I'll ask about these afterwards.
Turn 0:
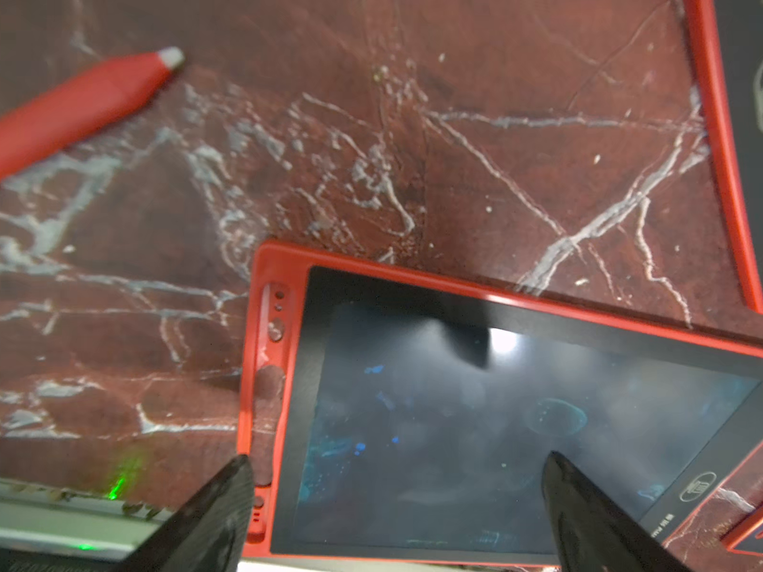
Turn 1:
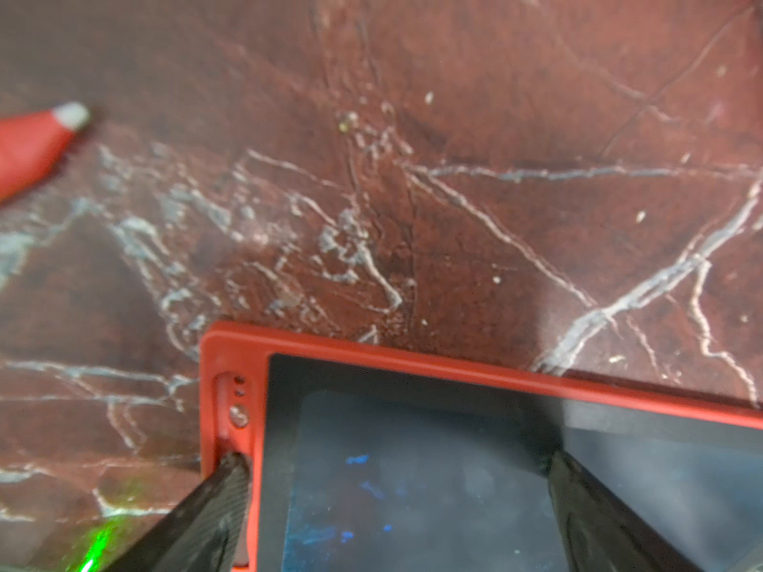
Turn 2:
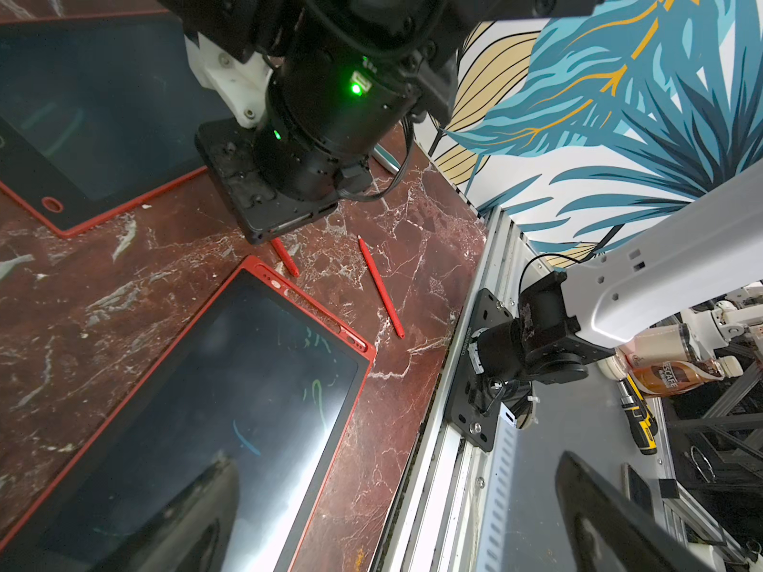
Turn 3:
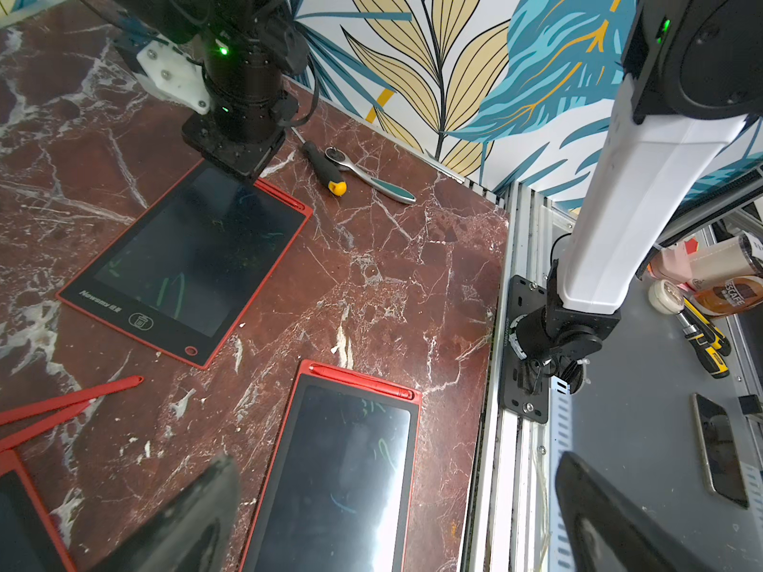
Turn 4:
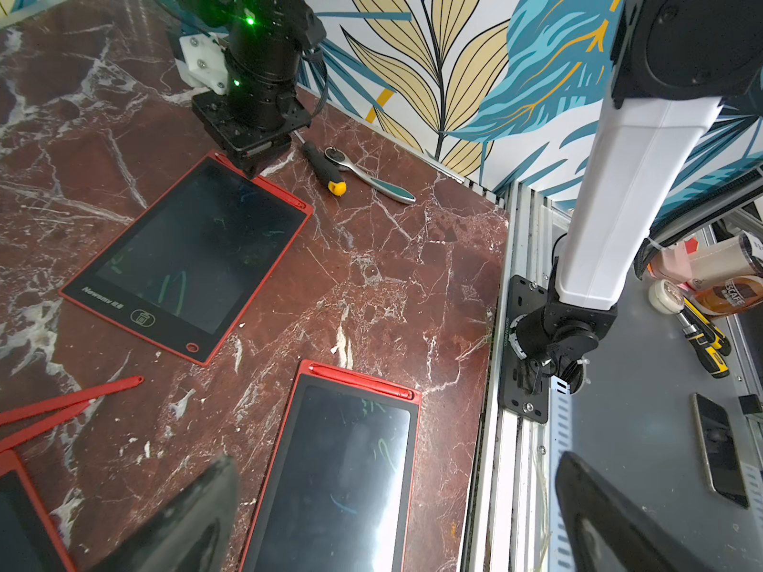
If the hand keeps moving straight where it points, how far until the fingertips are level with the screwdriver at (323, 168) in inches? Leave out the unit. 15.9
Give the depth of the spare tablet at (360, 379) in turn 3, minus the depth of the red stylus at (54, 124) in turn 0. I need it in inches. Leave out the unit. 11.4
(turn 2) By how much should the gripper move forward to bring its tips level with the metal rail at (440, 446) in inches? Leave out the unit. 6.4
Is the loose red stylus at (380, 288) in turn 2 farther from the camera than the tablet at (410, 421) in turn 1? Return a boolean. true
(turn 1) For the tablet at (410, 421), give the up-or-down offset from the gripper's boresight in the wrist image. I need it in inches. up by 0.8
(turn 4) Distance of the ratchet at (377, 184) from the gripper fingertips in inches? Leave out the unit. 17.2
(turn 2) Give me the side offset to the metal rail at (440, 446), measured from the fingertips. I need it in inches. right by 1.8
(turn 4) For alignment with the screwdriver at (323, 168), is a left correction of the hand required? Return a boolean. true
